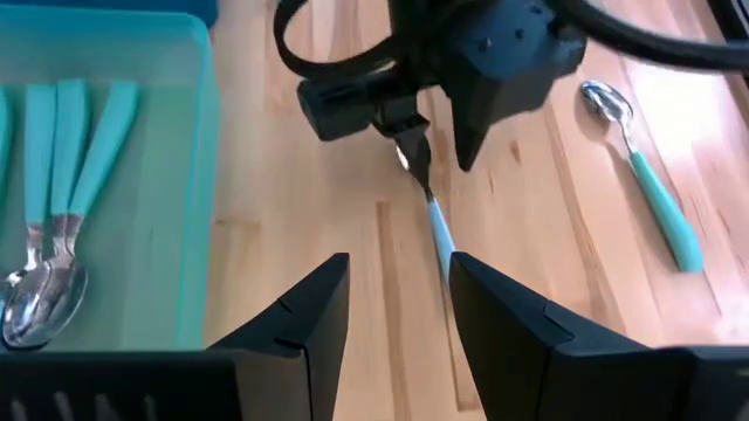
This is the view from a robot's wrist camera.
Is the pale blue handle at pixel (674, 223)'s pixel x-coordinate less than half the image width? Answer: no
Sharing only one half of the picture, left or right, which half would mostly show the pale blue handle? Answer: right
